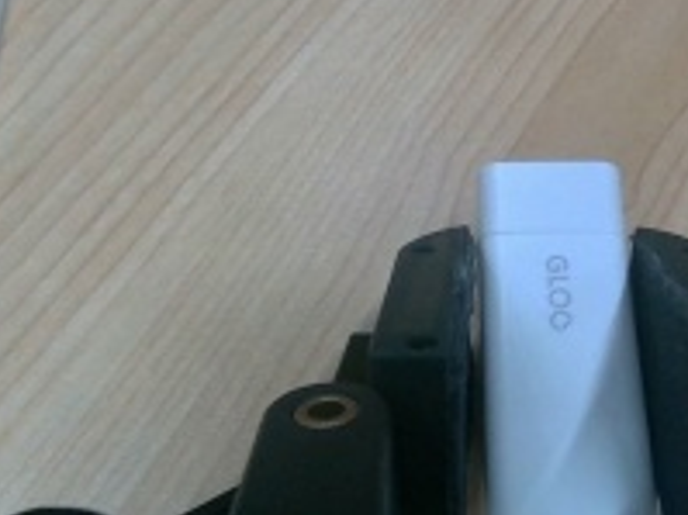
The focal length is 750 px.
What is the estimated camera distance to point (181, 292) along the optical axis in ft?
0.41

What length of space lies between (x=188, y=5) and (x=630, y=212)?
0.308 ft

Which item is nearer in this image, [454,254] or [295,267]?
[454,254]

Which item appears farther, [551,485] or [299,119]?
[299,119]

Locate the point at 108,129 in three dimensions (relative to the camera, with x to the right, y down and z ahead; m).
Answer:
(-0.040, -0.022, 0.141)

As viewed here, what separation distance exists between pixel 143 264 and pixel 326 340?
33 millimetres

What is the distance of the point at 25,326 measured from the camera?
125 mm

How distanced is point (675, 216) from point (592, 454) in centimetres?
5.4

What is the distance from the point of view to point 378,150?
13.0 cm

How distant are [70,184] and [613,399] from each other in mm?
98

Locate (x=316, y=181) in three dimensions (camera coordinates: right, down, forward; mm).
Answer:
(-4, -13, 129)

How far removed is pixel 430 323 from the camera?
79 millimetres

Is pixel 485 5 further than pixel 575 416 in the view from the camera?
Yes

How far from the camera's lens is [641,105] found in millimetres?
126

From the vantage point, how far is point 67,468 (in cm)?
11.4

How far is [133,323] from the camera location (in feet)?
0.40

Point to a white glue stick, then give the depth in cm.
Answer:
(551,375), 8.1 cm

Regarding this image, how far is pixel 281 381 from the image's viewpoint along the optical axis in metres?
0.11
